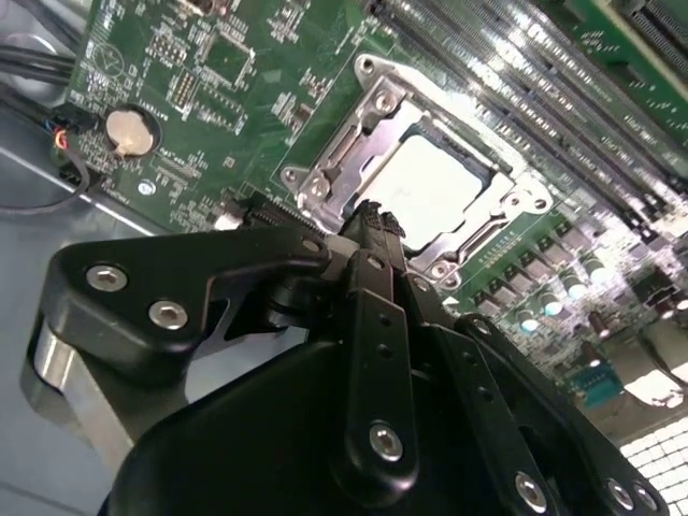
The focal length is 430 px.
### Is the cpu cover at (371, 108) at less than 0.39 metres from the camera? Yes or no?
Yes.

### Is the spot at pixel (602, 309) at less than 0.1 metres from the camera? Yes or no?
No.

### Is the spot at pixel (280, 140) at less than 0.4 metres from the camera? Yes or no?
Yes.

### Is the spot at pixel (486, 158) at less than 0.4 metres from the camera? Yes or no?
Yes.

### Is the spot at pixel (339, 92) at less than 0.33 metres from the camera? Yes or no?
Yes.

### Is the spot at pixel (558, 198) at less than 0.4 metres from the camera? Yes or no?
Yes.

